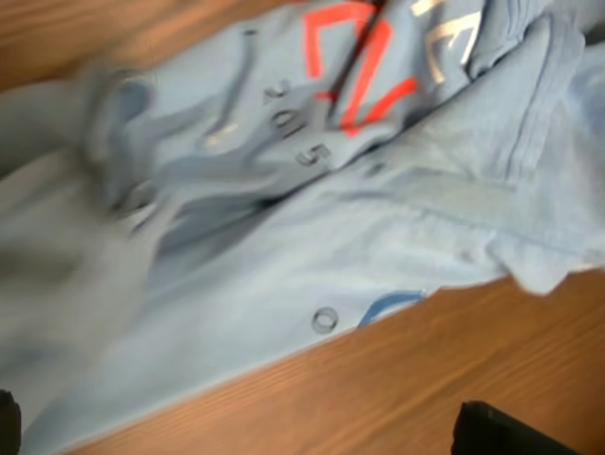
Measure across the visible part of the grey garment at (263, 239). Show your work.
Real size ≈ 17.6 cm
Opposite edges: (200, 45), (300, 350)
Size in pixels = √((300 − 200)² + (350 − 45)²) = 321 px
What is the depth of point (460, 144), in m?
0.215
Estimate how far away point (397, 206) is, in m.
0.232
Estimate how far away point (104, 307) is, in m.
0.237
